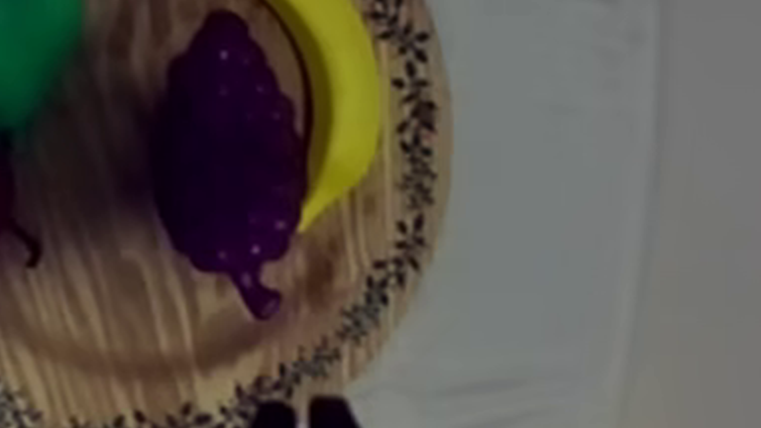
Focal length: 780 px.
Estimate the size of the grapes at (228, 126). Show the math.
True span ≈ 11.6 cm
Edges: (228, 12), (228, 278)
Span in pixels = 278 − 12 = 266 px
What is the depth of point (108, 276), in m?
0.33
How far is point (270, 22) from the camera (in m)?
0.35
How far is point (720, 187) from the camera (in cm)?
45.3
